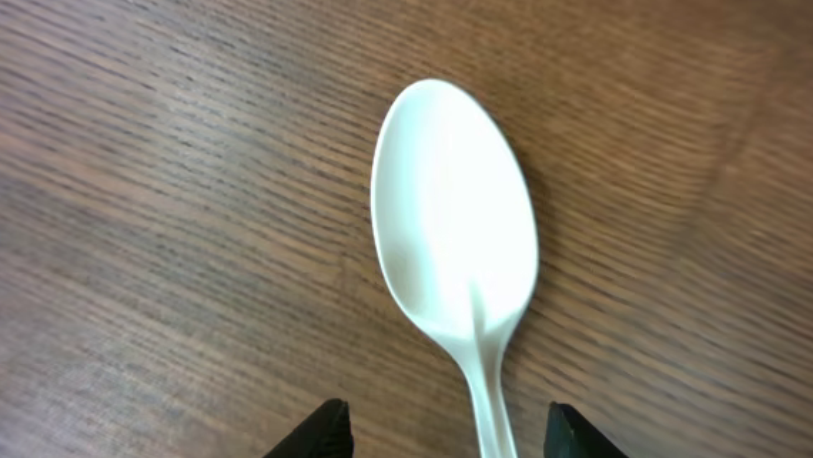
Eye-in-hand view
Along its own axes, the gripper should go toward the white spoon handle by 1.2 cm right and 2.1 cm down.
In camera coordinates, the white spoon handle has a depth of 11.7 cm.
